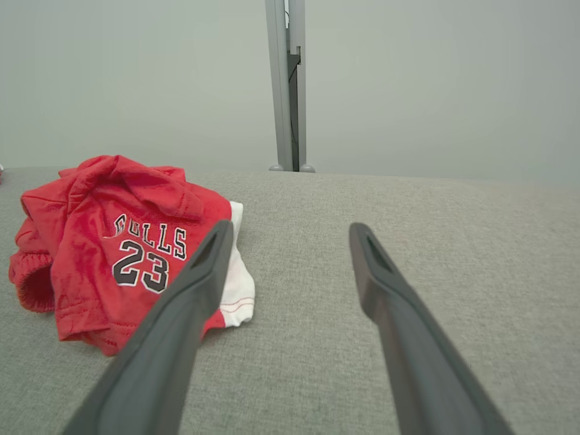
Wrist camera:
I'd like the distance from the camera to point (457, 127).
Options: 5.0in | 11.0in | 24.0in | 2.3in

24.0in

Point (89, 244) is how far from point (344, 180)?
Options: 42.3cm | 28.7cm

28.7cm

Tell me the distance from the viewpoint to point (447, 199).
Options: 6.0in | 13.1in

13.1in

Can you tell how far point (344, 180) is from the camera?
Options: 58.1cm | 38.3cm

38.3cm

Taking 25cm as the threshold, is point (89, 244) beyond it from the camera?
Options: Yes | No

No

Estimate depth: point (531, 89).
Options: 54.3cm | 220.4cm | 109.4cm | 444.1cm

54.3cm

